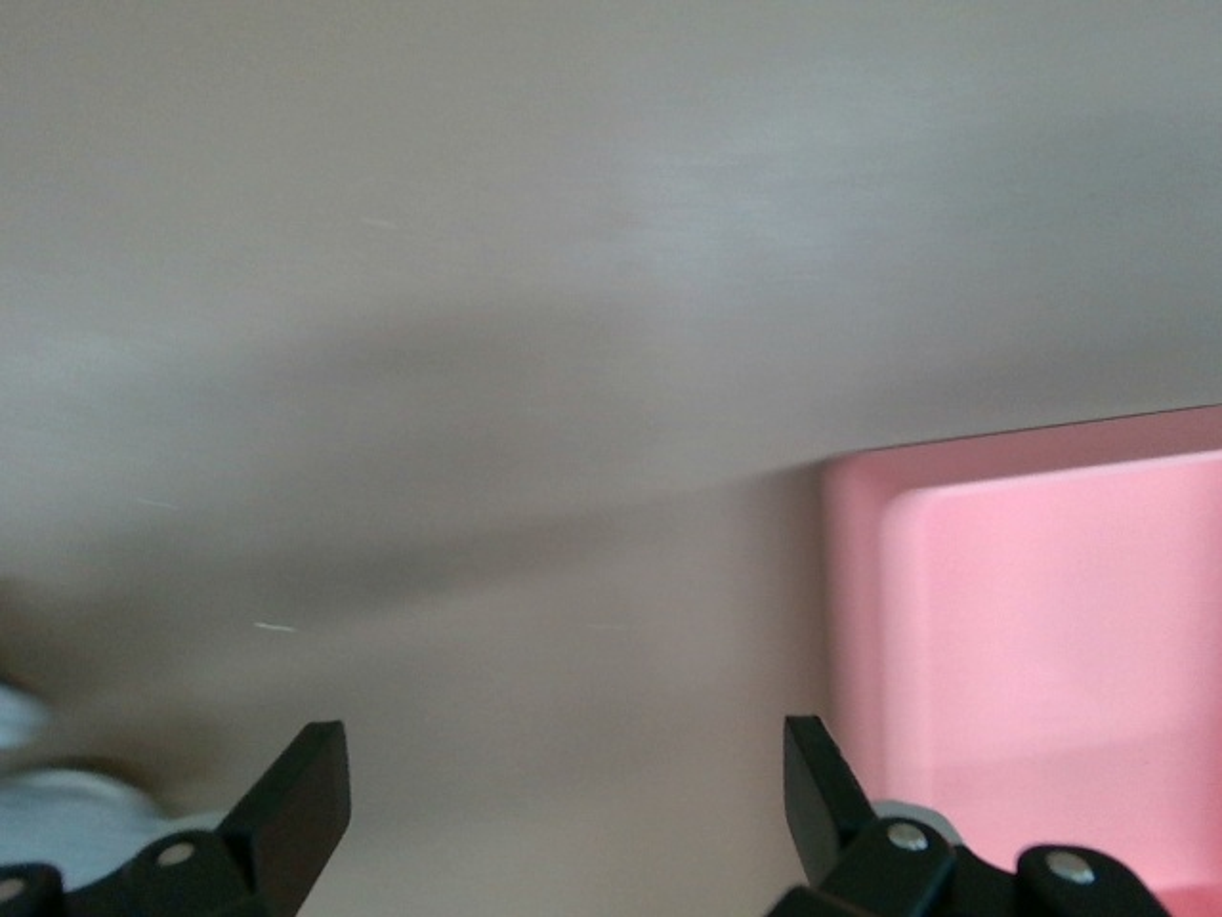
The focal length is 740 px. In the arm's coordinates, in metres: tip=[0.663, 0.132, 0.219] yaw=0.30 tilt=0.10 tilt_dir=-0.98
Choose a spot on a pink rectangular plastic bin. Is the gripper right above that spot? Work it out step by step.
Pink rectangular plastic bin: at (1024, 581)
Spot straight below the gripper: (577, 488)
Gap right in the picture ≈ 0.242 m
Gap up in the picture ≈ -0.059 m
Picture right, in the arm's axes = (cos(yaw), sin(yaw)) = (cos(0.30), sin(0.30)) = (0.955, 0.296)
Picture up, in the arm's axes = (-sin(yaw), cos(yaw)) = (-0.296, 0.955)
Move = gap right · picture right + gap up · picture up = 0.242 · (0.955, 0.296) + (-0.059) · (-0.296, 0.955) = (0.249, 0.015) m
New position = tip + move = (0.663, 0.132) + (0.249, 0.015) = (0.912, 0.147) m
Distance to move = √(0.249² + 0.015²) = 0.249 m
Lined up (within 0.02 m)? 0.249 ≥ 0.02, so no
